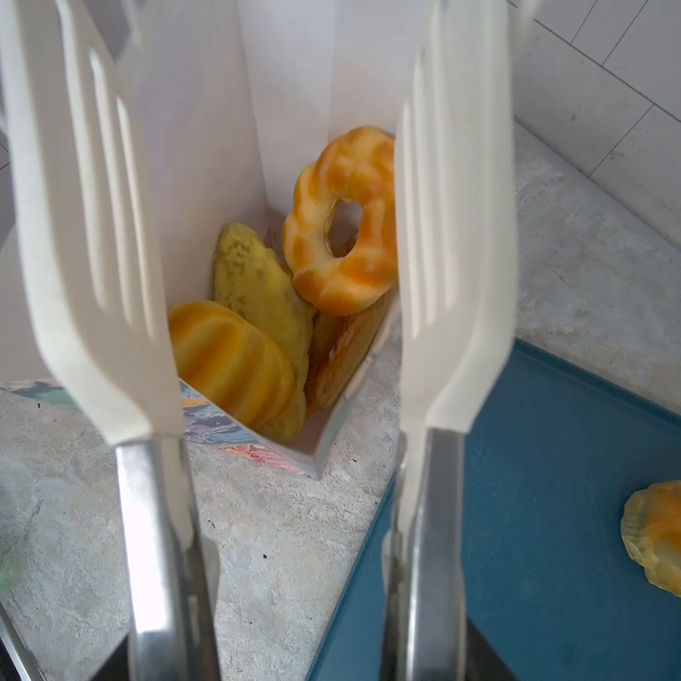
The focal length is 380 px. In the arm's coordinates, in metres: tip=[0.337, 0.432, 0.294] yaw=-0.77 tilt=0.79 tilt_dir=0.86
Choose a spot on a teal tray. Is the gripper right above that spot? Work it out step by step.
Teal tray: at (565, 501)
Where the gripper would land: (308, 525)
Error right in the image ≈ 0.230 m
Error up in the image ≈ 0.018 m
Image right, in the arm's axes = (cos(yaw), sin(yaw)) = (cos(-0.77), sin(-0.77)) = (0.718, -0.696)
Image up, in the arm's axes = (-sin(yaw), cos(yaw)) = (0.696, 0.718)
Move = error right × image right + error up × image up = 0.230 × (0.718, -0.696) + 0.018 × (0.696, 0.718) = (0.178, -0.147) m
Target = tip + move = (0.337, 0.432) + (0.178, -0.147) = (0.515, 0.285) m
Distance to move = √(0.178² + (-0.147)²) = 0.231 m
Lined up (within 0.02 m)? 0.231 ≥ 0.02, so no
